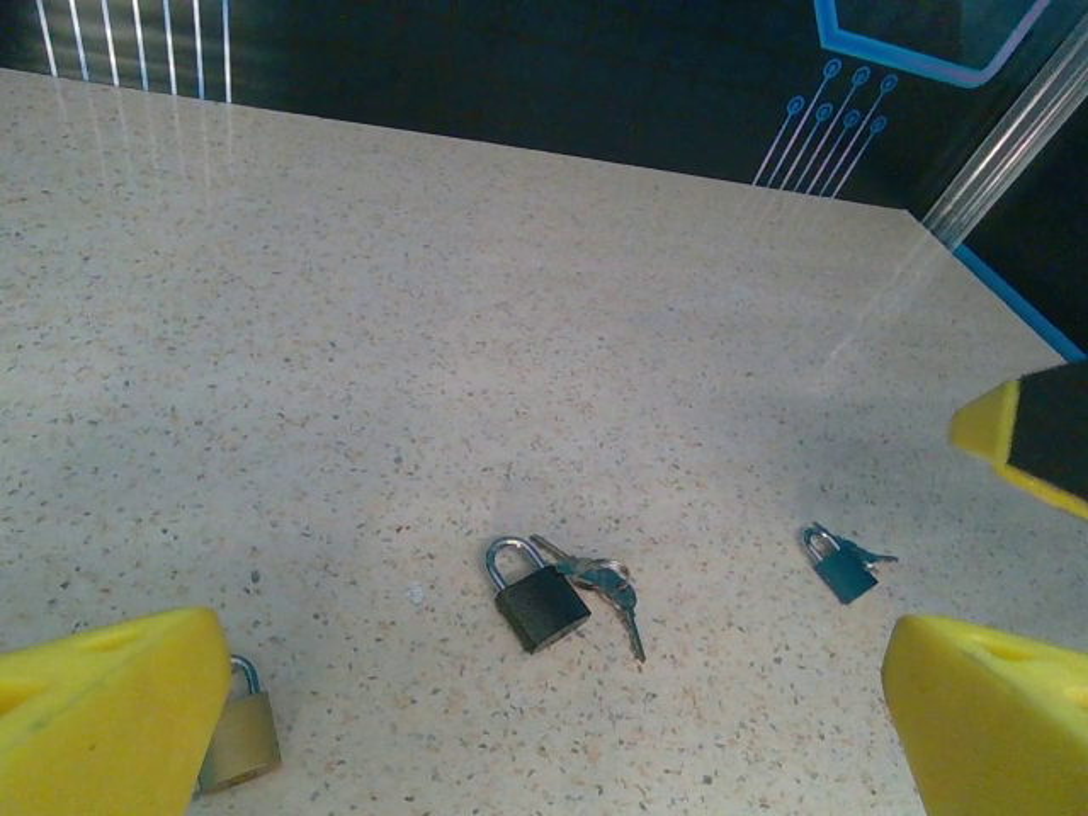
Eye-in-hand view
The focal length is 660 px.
Q: Tell me how wide the padlock at column 541, row 607 is. Use centimetres. Tell me briefly.
A: 3.0 cm or so.
Q: Need the padlock at column 541, row 607's length. Use centimetres. Tell me briefly.
A: close to 5.2 cm
Q: How far off is the padlock at column 541, row 607 from whoever took this picture? Use centimetres. Tell me briefly.
A: The depth is 27.7 cm.
